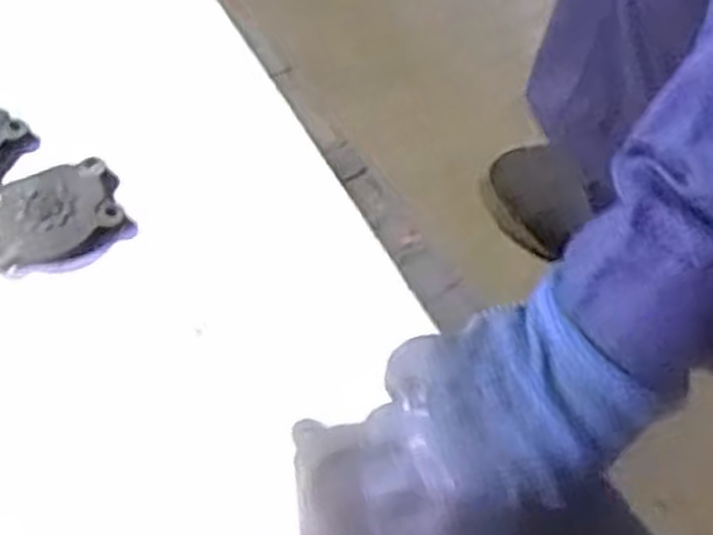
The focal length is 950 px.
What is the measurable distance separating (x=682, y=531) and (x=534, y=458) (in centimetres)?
31.2

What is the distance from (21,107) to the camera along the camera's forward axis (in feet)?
2.902

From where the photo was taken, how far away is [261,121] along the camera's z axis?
2.115 feet

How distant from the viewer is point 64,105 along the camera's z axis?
33.10 inches

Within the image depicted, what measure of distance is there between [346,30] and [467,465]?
0.564 metres

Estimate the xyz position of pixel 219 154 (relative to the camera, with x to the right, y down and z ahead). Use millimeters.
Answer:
(-98, -81, 678)

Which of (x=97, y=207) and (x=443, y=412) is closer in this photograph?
(x=443, y=412)

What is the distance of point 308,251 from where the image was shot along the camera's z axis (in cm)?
62.2

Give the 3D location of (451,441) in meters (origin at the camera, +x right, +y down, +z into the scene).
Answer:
(0.039, 0.072, 0.395)

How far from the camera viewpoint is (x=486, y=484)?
0.387 metres

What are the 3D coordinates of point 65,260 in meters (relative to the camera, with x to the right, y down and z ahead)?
(-0.172, -0.004, 0.560)

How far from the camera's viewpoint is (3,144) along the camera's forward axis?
1.973 feet

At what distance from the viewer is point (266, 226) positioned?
64.9cm

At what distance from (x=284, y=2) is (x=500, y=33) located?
0.657 ft

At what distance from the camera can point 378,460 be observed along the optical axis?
0.421 metres

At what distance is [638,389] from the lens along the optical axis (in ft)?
1.187

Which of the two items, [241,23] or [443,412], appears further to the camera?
[241,23]

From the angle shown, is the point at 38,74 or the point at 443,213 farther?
the point at 38,74

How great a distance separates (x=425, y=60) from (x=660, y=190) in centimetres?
53.1

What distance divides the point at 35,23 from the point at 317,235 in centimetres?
43.2

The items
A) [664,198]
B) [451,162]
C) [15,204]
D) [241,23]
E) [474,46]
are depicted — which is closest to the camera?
[664,198]

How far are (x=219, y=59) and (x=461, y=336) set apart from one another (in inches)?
13.37

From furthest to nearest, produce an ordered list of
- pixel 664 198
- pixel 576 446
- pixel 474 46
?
pixel 474 46 → pixel 576 446 → pixel 664 198
